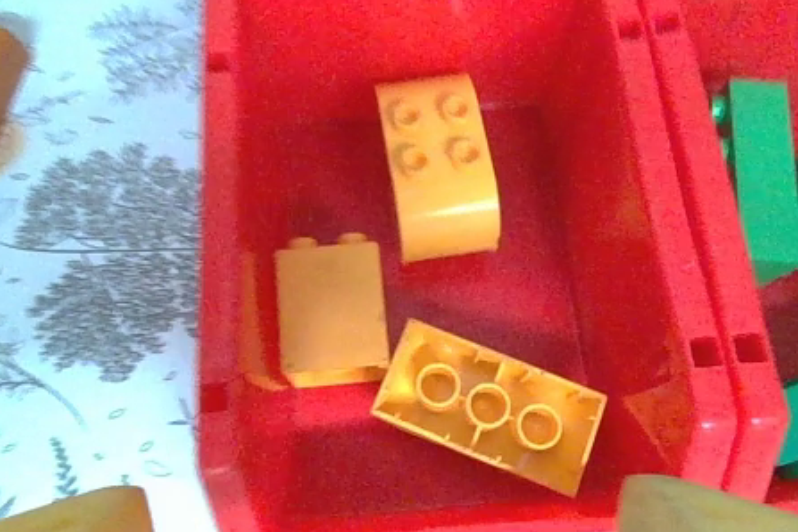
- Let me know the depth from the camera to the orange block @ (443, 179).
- 8.4 inches
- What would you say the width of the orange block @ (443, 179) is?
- 1.2 inches
